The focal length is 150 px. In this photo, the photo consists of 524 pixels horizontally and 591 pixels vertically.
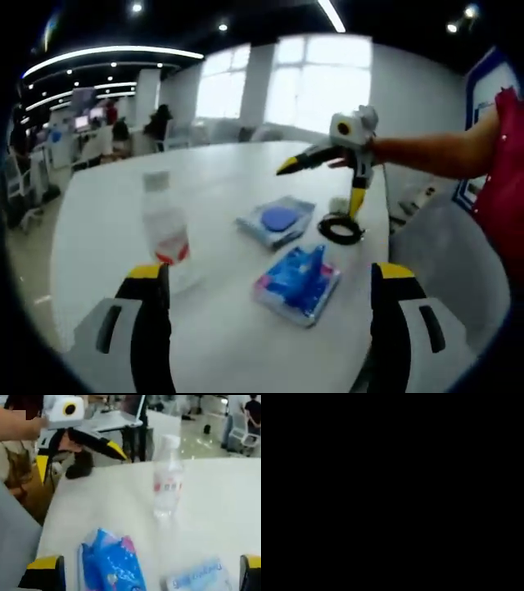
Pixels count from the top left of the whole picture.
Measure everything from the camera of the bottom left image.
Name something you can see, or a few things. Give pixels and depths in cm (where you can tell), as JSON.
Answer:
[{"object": "blue packet", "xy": [111, 568], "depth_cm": 21.2}, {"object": "water bottle", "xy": [165, 486]}, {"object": "white table", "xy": [240, 509], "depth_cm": 33.7}]

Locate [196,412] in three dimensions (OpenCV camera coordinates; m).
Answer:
(2.229, -2.827, 4.416)

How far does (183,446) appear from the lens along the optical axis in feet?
10.760

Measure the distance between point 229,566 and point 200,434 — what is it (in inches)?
193.70

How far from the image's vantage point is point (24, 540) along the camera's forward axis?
0.261 m

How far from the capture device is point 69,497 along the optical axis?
0.413 m

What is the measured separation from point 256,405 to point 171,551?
337.7cm

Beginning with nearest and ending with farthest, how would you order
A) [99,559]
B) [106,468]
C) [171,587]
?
1. [171,587]
2. [99,559]
3. [106,468]

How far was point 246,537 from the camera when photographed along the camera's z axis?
259 mm

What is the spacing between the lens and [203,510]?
0.346 meters

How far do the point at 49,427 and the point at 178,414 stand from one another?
5473mm

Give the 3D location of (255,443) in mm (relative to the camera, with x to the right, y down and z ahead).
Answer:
(2334, -959, 2054)

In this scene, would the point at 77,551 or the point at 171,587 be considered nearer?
the point at 171,587

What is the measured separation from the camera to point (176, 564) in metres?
0.238

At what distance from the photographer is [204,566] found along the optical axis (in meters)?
0.199

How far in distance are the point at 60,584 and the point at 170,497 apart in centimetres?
26.0

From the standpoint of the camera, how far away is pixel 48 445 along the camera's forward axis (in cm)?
22.8

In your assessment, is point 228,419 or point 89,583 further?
point 228,419
